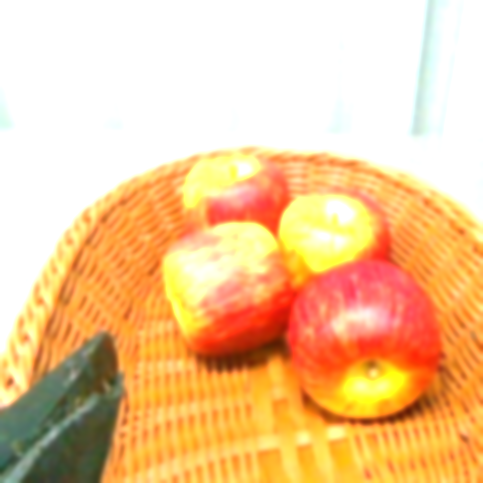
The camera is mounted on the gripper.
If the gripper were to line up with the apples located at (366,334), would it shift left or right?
right

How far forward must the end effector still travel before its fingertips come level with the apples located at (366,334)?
9.2 centimeters

